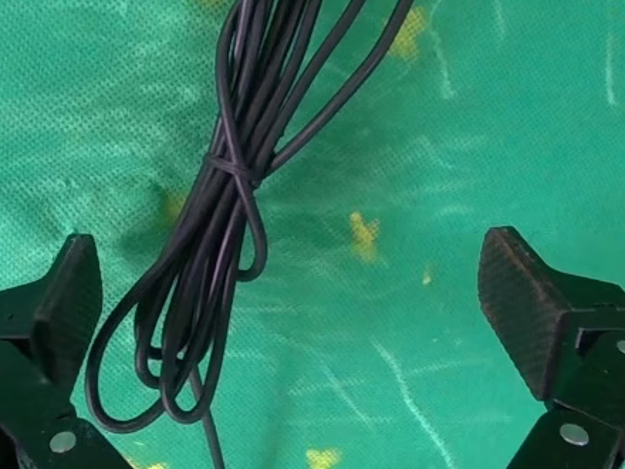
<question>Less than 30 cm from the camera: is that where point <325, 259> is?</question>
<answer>Yes.</answer>
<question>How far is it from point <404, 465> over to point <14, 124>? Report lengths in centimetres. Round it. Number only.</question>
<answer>16</answer>
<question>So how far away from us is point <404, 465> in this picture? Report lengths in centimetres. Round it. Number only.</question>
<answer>21</answer>
